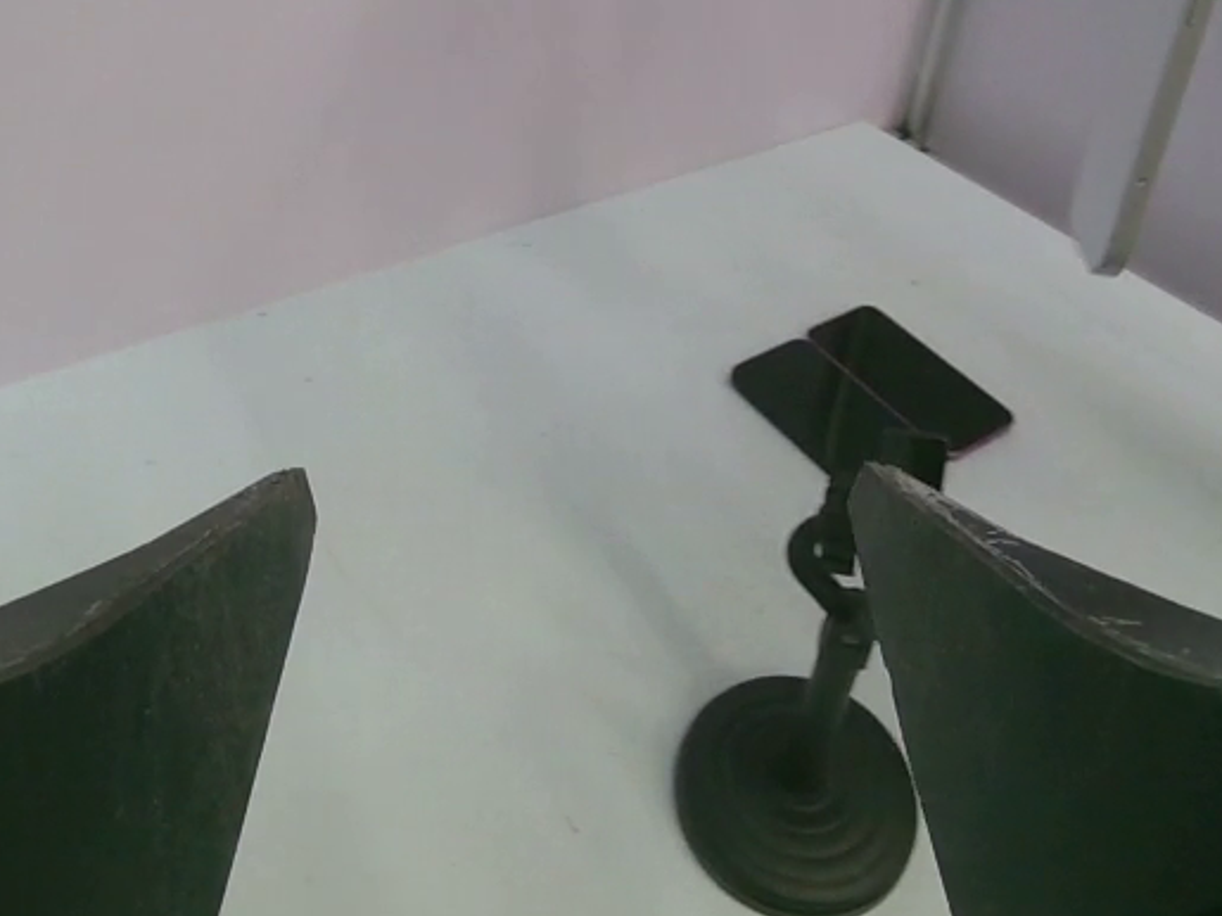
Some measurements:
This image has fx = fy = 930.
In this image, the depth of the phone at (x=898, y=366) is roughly 66.3 cm.
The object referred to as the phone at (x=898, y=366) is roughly 14.4 cm long.
